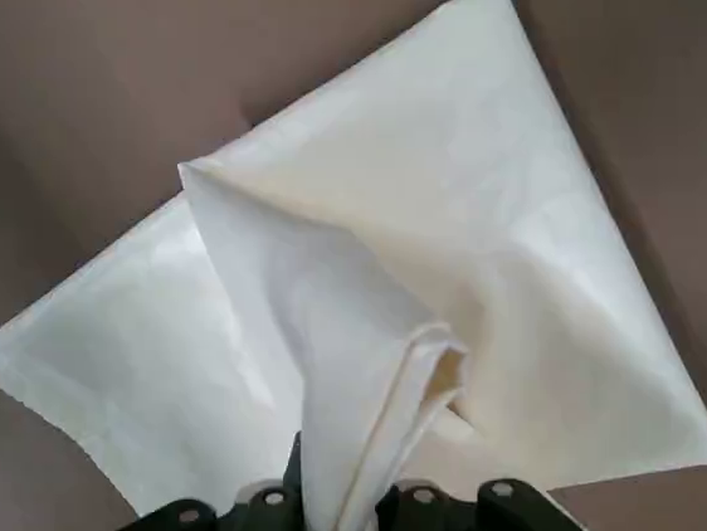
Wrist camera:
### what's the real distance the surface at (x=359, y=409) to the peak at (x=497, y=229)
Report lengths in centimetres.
About 14.8 centimetres, straight-line.

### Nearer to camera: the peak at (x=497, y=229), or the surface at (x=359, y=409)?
the surface at (x=359, y=409)

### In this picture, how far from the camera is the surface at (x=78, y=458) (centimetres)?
I'd estimate 36.2 centimetres.

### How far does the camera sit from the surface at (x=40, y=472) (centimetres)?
About 37.6 centimetres.

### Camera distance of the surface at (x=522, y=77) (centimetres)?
I'd estimate 21.3 centimetres.

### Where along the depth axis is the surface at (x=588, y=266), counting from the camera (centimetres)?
It's 22.8 centimetres away.

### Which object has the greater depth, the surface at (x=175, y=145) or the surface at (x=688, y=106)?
That would be the surface at (x=175, y=145).

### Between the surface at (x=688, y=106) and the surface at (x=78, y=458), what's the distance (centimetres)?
That's roughly 43.9 centimetres.

